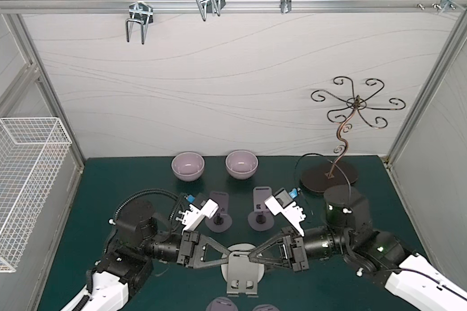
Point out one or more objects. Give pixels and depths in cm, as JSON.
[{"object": "brown metal jewelry tree", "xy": [333, 175], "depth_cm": 116.6}]
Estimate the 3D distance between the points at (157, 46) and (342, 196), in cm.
68.7
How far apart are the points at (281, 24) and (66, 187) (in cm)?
90.7
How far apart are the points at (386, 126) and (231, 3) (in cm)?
50.8
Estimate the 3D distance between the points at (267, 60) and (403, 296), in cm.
73.1
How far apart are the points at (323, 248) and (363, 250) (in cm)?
7.1
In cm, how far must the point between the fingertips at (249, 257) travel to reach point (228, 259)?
4.0
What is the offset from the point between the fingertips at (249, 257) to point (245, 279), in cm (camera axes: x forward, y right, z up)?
0.2, -0.8, -4.2
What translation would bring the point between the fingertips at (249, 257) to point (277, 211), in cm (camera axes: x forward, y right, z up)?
-2.2, 4.9, 9.0
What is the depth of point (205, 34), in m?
0.918
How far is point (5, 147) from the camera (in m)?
0.797
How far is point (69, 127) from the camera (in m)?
1.134
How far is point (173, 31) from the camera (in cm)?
88.8
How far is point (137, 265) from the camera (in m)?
0.590
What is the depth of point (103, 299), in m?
0.521
